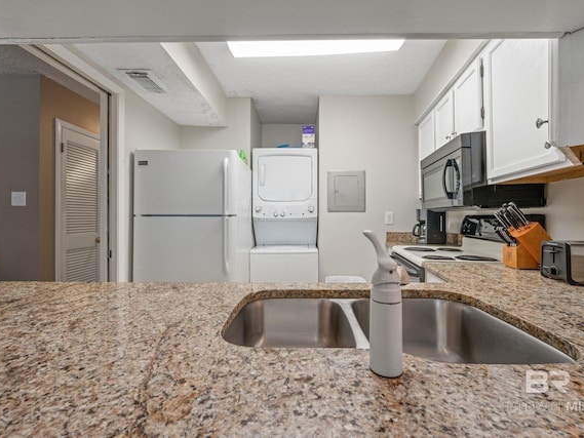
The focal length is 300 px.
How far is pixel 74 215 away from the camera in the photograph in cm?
332

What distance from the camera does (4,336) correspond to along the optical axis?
641 mm

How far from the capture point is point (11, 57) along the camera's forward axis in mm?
2670

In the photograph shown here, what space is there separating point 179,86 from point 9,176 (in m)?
2.11

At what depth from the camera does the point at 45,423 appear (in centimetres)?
37

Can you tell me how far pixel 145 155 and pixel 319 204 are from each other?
1.73 metres

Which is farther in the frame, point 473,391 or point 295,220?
point 295,220

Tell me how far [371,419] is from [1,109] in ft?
13.6

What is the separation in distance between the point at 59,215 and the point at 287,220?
2.33 metres

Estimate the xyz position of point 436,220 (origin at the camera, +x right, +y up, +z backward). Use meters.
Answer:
(1.36, -0.01, -2.79)

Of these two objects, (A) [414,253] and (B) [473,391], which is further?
(A) [414,253]

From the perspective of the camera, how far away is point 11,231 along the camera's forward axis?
2.97 m

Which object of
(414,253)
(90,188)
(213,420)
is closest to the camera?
(213,420)

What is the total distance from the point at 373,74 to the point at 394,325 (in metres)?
2.81

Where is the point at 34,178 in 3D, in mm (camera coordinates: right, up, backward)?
(-2491, 387, -2986)

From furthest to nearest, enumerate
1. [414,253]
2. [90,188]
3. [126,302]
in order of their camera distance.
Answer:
1. [90,188]
2. [414,253]
3. [126,302]

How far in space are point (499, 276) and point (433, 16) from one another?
1081mm

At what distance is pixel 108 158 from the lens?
2.23m

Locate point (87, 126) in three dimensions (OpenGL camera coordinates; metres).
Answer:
(-2.37, 1.07, -3.57)

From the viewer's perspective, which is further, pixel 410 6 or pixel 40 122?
pixel 40 122

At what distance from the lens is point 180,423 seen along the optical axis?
1.22ft

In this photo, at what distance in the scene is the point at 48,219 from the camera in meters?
3.06

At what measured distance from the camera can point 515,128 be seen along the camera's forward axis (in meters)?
1.41
